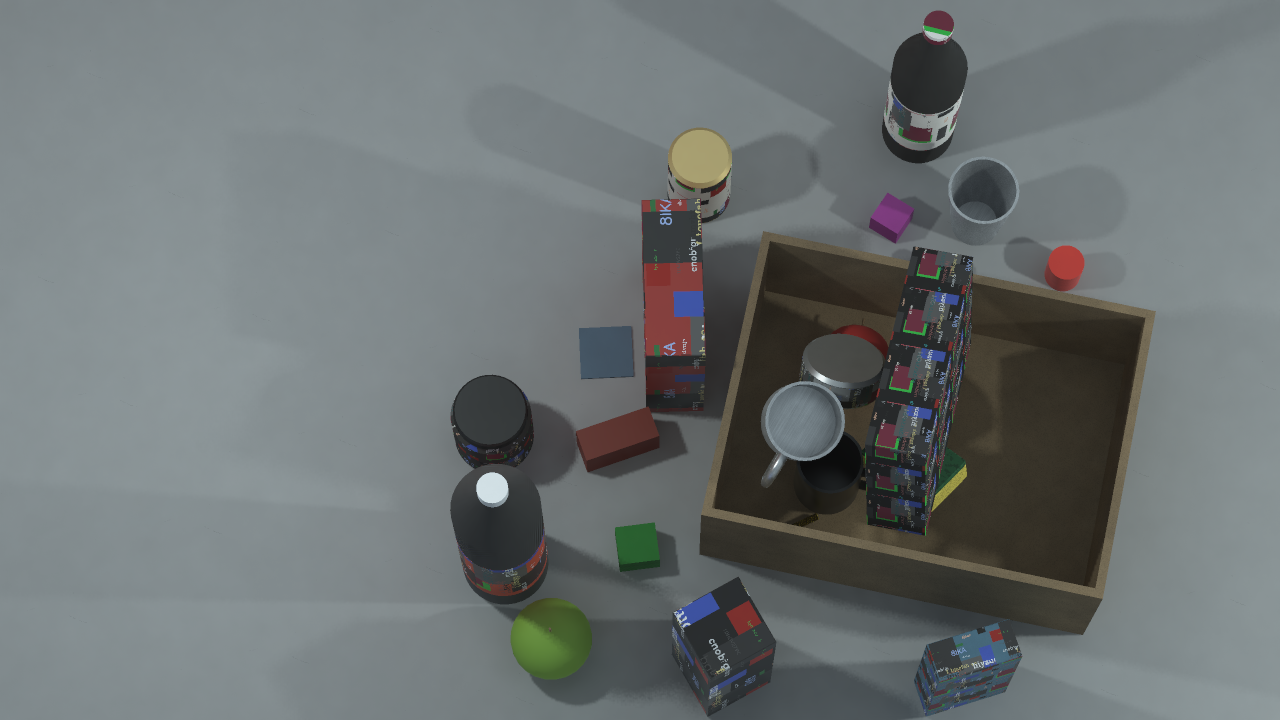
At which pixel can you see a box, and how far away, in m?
(673, 304), 3.533 m

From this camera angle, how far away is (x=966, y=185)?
373.3 centimetres

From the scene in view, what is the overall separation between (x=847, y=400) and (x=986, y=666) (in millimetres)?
314

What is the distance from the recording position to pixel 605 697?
3632 mm

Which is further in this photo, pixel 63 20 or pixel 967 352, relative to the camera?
pixel 63 20

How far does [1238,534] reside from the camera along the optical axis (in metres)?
3.677

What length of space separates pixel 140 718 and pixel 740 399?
693mm

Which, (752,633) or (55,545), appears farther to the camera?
(55,545)

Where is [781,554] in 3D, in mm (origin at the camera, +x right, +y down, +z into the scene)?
(142, 196, 3597)

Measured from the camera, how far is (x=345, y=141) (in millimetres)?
3802

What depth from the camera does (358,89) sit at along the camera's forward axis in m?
3.819

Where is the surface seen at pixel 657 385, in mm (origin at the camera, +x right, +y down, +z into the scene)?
(18, 26, 3619)

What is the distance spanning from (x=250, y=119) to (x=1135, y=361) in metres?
0.974

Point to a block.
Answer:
[617,439]

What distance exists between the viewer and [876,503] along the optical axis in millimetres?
3488

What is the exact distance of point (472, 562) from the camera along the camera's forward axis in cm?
351.5

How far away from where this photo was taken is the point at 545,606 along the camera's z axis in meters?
3.590

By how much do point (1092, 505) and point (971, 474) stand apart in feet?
0.420
